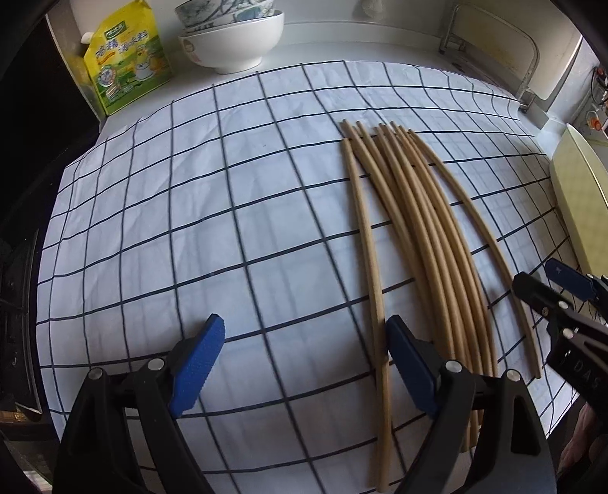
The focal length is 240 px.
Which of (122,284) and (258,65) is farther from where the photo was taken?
(258,65)

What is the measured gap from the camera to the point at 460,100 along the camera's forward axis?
8.34 inches

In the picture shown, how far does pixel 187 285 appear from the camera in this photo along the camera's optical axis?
12.6 centimetres

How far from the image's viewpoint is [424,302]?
118mm

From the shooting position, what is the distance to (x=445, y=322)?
10.4cm

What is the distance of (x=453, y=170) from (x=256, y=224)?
16.4 centimetres

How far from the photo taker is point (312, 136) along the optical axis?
0.561 feet

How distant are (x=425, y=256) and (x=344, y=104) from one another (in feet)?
0.522

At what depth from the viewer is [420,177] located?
152 millimetres

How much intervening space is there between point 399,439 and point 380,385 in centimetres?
3.8

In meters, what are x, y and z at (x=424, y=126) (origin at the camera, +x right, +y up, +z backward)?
(0.116, 0.117, -0.184)

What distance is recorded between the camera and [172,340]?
11.2 centimetres

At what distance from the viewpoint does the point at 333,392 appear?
10.2cm

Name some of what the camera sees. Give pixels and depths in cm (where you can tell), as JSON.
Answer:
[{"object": "yellow pouch", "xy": [124, 55]}, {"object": "cream tray", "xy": [576, 196]}, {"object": "checked cloth", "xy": [189, 227], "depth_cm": 14.1}, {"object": "metal rack", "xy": [536, 54]}]

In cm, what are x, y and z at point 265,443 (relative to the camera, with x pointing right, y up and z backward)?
(-2.0, -10.2, -9.0)

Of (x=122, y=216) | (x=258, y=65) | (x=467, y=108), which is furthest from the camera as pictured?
(x=258, y=65)

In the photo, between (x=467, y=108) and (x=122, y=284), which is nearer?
(x=122, y=284)

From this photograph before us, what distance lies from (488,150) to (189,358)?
0.989 ft
